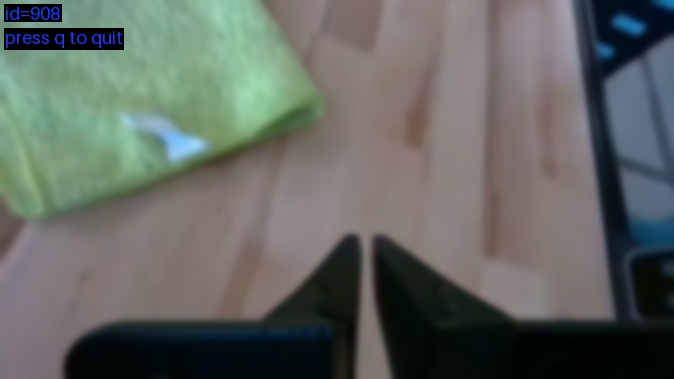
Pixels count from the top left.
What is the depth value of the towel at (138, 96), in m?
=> 0.177 meters
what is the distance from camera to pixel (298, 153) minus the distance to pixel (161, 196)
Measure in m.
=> 0.028 meters
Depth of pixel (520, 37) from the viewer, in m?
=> 0.288 meters
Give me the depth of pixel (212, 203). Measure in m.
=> 0.167 meters
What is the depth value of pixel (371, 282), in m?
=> 0.175 meters
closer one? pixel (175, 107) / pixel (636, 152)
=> Pixel (175, 107)
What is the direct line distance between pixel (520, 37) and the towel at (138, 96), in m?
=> 0.294 meters
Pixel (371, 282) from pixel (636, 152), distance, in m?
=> 0.259 meters
